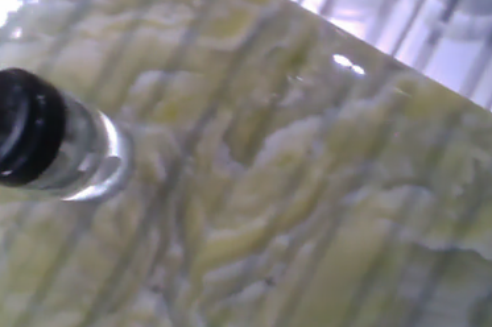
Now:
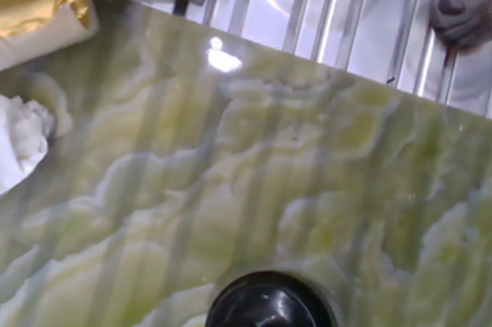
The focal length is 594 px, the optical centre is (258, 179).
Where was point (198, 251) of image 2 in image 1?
hidden
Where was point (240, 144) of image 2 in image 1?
[114, 8]
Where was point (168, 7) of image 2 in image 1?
out of view
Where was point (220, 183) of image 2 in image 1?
[87, 38]
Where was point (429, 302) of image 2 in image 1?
[254, 200]
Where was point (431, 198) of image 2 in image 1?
[286, 104]
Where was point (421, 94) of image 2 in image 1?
[304, 4]
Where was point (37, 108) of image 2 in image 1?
out of view
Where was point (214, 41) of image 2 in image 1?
out of view
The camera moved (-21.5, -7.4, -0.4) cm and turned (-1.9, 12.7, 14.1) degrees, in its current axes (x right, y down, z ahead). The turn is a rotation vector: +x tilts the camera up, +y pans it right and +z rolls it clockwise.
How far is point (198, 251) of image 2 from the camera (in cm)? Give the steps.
Match in image 1: hidden, so can't triangulate
Estimated depth ≈ 39.2 cm
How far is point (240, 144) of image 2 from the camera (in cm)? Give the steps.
Match in image 1: (114, 8)
Lens distortion: small
With the camera's turn undone = (114, 8) rotated by (1.9, -12.7, -14.1) degrees = (-82, 31)
Shift in x = -82 - 240 = -322 px
Pixels from centre = -82 - 258 = -340 px
Depth = (focal length · move right - pixels from centre · move ahead) / shift = (594 · (-21.5) - (-340) · (-0.4)) / (-322) = (-12771 - 136) / (-322) = -12907 / (-322) = 40.1 cm
